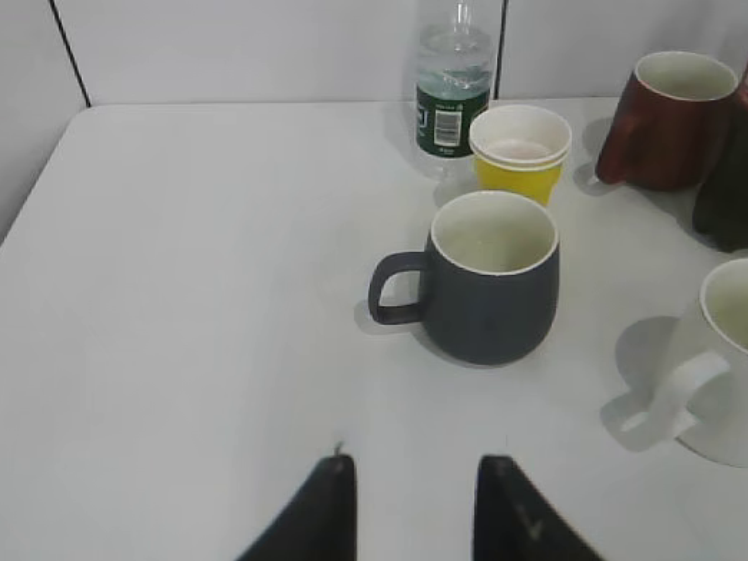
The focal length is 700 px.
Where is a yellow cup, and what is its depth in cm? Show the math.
Pixel: (519, 142)
Edge pixels: (471, 137), (562, 161)
Apparent span = sqrt((562 - 471)^2 + (161 - 137)^2) = 94 px
Actual span ≈ 6.9 cm
Distance from the camera = focal length * actual span / apparent span = 700 * 6.9 / 94 = 51.4 cm
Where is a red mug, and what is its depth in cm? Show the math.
Pixel: (665, 136)
Edge pixels: (646, 188), (696, 54)
Apparent span = sqrt((696 - 646)^2 + (188 - 54)^2) = 143 px
Actual span ≈ 11.0 cm
Distance from the camera = focal length * actual span / apparent span = 700 * 11.0 / 143 = 53.8 cm
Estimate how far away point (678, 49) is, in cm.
65.4
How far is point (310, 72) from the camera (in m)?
0.66
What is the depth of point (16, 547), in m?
0.36
